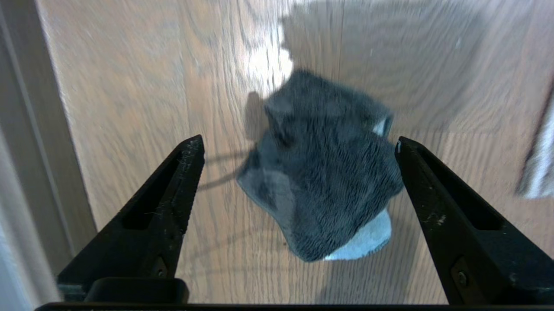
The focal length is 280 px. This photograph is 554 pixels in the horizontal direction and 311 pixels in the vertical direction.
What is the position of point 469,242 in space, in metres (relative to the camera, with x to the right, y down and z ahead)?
(0.052, 0.022, 0.076)

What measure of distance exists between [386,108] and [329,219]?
9.6cm

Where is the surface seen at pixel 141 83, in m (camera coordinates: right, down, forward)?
(-0.112, -0.065, 0.235)

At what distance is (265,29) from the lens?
21.0 cm

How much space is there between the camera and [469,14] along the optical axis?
0.191 meters

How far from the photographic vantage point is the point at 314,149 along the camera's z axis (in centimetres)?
19.7

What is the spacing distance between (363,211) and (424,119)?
3.44 inches

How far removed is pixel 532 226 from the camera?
24.5cm

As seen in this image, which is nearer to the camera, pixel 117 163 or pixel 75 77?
pixel 75 77

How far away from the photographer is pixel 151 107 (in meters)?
0.243

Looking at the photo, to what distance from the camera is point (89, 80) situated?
9.43 inches

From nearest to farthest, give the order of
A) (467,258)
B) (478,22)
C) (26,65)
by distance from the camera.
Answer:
(467,258)
(478,22)
(26,65)

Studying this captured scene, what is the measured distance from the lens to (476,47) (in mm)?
198

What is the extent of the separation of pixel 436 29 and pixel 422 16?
14mm

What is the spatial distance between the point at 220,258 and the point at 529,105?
0.986 ft

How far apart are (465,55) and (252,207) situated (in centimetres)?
21.1

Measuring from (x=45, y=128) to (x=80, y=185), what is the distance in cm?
6.7

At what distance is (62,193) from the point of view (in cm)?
26.1

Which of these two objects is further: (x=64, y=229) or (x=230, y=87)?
(x=64, y=229)

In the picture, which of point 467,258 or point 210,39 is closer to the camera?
point 467,258

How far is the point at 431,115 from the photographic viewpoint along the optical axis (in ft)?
0.720

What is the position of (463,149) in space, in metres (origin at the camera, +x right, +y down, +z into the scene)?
(0.151, -0.009, 0.227)

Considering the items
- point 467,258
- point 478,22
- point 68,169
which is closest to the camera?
point 467,258
